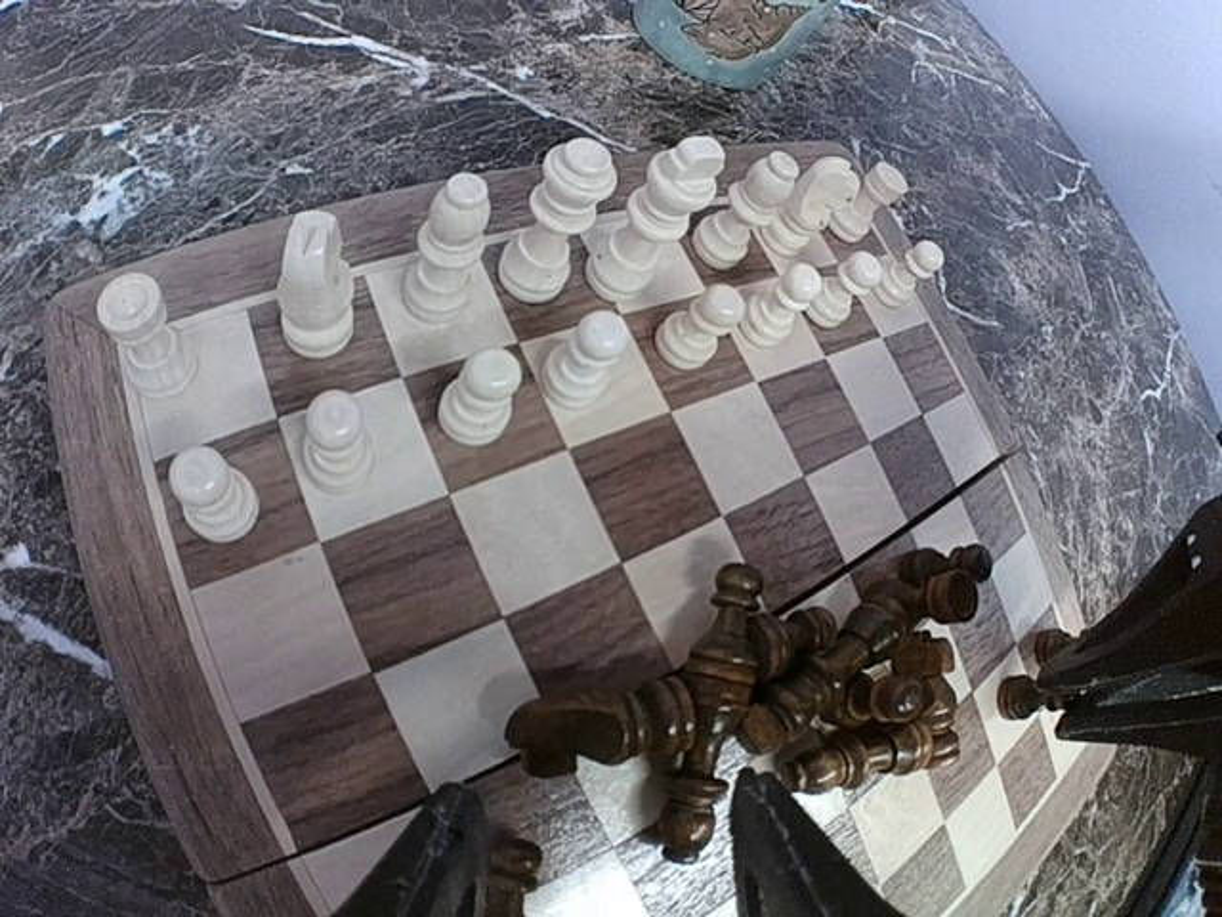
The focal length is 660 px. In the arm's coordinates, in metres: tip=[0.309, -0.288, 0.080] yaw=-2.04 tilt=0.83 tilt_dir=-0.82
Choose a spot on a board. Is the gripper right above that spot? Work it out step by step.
Board: at (329, 667)
Spot straight below the gripper: (553, 784)
Offset right in the image ≈ -0.045 m
Offset up in the image ≈ 0.022 m
Image right, in the arm's axes = (cos(yaw), sin(yaw)) = (cos(-2.04), sin(-2.04)) = (-0.452, -0.892)
Image up, in the arm's axes = (-sin(yaw), cos(yaw)) = (0.892, -0.452)
Move = offset right × image right + offset up × image up = -0.045 × (-0.452, -0.892) + 0.022 × (0.892, -0.452) = (0.040, 0.030) m
New position = tip + move = (0.309, -0.288) + (0.040, 0.030) = (0.349, -0.258) m
Distance to move = √(0.040² + 0.030²) = 0.050 m
Lined up (within 0.02 m)? 0.050 ≥ 0.02, so no
